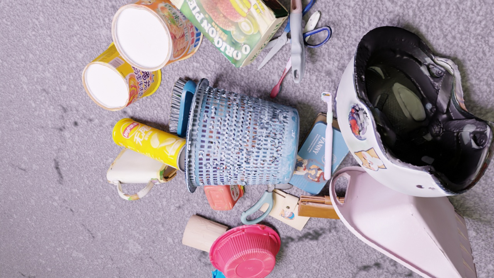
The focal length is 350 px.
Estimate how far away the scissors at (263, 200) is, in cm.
82.1
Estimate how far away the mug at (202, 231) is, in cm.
98.0
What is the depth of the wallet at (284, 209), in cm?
86.5
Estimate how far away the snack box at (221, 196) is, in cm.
85.6
